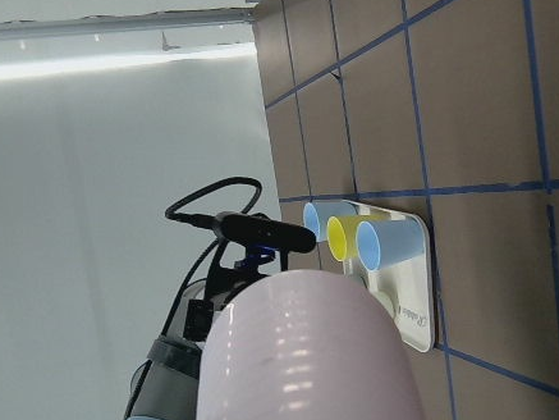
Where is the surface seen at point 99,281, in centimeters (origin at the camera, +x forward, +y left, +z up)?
(184.7, 56.5, -22.2)

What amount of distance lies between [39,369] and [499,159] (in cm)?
159.7

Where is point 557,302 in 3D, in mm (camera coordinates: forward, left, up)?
(657, -307, -103)

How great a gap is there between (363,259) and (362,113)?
26.6 centimetres

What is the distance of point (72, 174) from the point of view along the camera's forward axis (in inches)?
70.80

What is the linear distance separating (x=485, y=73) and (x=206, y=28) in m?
1.11

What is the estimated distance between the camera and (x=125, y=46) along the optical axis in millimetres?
1786

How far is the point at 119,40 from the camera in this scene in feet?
5.33

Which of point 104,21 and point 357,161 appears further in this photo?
point 104,21

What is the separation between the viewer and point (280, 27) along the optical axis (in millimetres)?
1345

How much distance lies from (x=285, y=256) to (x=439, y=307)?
43.9 cm

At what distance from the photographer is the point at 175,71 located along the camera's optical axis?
6.122 ft

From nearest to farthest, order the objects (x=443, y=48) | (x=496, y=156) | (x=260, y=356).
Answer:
(x=260, y=356) < (x=496, y=156) < (x=443, y=48)

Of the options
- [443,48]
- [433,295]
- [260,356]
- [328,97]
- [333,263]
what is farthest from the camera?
[333,263]

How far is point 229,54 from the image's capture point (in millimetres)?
1915

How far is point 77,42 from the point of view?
1595 millimetres

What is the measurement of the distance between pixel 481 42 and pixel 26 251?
149.2cm

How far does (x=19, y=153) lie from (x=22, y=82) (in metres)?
0.20

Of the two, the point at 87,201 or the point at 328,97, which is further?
the point at 87,201

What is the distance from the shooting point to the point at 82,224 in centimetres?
182.0

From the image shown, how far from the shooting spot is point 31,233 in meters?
1.78

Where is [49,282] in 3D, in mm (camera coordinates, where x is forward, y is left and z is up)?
(1805, 706, -222)

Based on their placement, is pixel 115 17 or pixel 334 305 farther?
pixel 115 17
